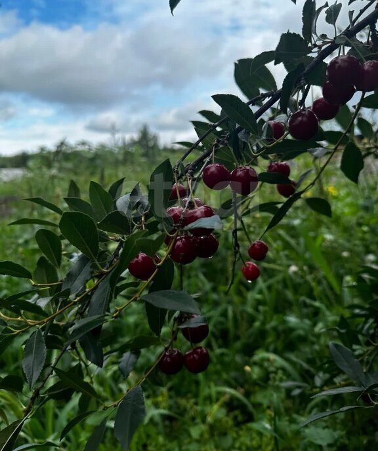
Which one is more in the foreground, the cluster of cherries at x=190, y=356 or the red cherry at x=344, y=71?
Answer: The red cherry
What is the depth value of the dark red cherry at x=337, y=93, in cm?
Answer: 45 cm
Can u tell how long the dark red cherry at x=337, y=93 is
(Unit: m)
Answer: 0.02 m
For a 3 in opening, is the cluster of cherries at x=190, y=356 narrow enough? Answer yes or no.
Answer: Yes
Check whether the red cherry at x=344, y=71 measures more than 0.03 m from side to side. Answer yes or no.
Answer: No
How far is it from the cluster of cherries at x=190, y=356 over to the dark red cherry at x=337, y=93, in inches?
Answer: 8 in
